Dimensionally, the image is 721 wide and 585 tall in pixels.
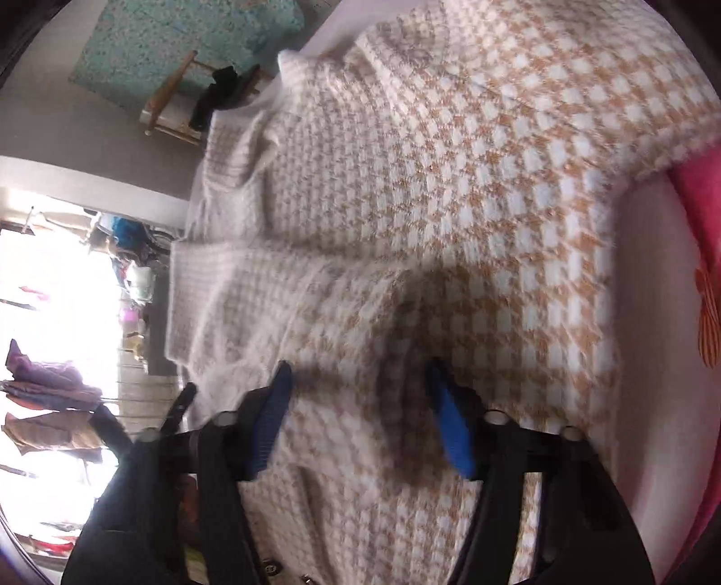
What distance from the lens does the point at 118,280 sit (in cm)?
153.6

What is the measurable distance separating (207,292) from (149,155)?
5.119 feet

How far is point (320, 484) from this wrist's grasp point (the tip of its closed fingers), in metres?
0.08

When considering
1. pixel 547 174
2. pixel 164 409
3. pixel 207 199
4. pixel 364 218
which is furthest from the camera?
pixel 164 409

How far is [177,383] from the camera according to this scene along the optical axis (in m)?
1.97

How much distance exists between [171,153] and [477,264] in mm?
1833

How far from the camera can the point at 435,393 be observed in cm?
9.8

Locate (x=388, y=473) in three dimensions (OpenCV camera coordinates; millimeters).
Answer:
(14, 77, 104)

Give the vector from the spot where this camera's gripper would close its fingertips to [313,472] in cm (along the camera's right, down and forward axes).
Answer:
(-2.7, 6.9, 1.2)

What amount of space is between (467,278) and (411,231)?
0.04 metres

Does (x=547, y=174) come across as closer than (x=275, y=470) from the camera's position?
Yes

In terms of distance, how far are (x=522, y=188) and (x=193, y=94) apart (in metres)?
1.88

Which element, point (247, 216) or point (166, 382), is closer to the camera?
point (247, 216)

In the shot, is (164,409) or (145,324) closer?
(145,324)

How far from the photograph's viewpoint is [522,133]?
0.07m

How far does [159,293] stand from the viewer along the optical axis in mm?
1189

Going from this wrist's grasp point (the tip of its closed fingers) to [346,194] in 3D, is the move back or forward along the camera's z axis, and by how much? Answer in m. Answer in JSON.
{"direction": "forward", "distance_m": 0.036}

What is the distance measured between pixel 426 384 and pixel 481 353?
25 mm

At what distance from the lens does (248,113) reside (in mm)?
294

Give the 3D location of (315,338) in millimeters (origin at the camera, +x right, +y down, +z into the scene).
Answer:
(-17, 17, 113)

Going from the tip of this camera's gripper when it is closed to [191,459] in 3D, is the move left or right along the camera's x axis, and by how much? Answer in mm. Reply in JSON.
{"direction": "left", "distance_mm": 54}

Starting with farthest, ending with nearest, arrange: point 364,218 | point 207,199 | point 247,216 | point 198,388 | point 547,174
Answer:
point 207,199, point 198,388, point 247,216, point 364,218, point 547,174

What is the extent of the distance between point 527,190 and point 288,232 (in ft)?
0.55

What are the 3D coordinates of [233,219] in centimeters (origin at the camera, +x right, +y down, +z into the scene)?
(-13.1, -8.3, 26.6)

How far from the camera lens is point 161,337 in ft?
3.99

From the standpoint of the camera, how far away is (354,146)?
0.17m

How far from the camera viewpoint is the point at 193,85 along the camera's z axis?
105.6 centimetres
